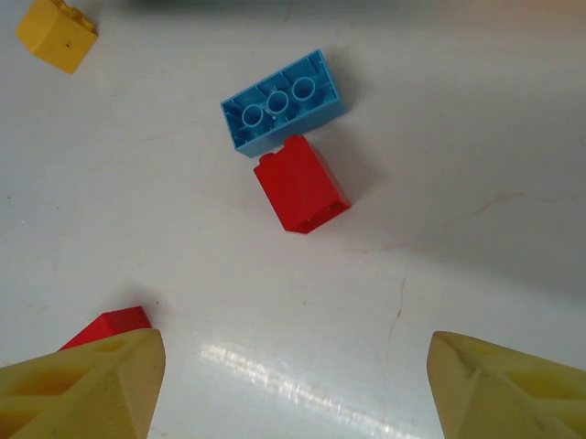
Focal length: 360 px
**Need depth of the long blue brick at [285, 102] from the camera. Report lengths in cm.**
about 20.1cm

**Range to the red brick at [301, 186] (cm)?**
about 17.7cm

**Camera distance of pixel [160, 393] (cm)?**
about 23.2cm

**dist the long blue brick at [285, 102] to the yellow brick at [58, 35] (cm)?**
about 19.2cm

**Could you estimate how far the yellow brick at [58, 35] is from the camera (cm)?**
about 26.2cm

**How far does the camera sit from pixel [227, 166] (cm)?**
about 22.9cm

